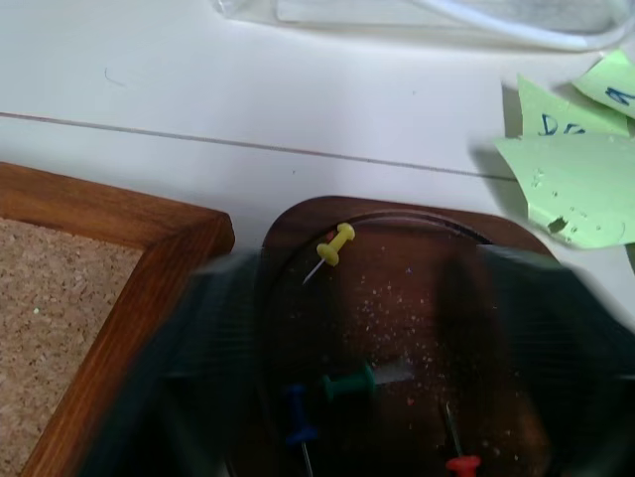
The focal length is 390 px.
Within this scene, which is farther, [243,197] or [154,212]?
[243,197]

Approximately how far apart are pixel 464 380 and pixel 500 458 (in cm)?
1.8

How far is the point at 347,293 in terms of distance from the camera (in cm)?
11.7

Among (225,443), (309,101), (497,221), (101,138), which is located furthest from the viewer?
(309,101)

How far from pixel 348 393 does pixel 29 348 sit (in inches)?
3.22

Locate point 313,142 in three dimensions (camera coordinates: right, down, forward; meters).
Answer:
(0.000, -0.039, 0.159)

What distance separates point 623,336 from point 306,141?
4.86 inches

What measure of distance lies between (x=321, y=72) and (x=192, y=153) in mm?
76

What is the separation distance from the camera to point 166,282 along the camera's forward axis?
10.6 centimetres

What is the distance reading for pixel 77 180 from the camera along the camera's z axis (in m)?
0.125

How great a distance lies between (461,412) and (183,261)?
8.2 centimetres

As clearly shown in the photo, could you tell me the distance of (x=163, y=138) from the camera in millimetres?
154

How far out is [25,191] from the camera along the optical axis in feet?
0.397

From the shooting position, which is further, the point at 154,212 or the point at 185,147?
the point at 185,147

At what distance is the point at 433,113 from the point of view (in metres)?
0.174

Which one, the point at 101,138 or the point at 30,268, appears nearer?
the point at 30,268

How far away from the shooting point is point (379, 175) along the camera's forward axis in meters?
0.152

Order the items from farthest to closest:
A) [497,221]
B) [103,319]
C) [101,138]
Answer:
[101,138]
[497,221]
[103,319]

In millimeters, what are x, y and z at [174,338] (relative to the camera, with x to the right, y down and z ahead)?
(-24, 17, 66)

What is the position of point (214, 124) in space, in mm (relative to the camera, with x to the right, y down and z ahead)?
(-40, -46, 161)

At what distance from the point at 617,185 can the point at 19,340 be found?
19.7cm

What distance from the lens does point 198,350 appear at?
0.063m

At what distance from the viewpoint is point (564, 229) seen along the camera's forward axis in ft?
0.433
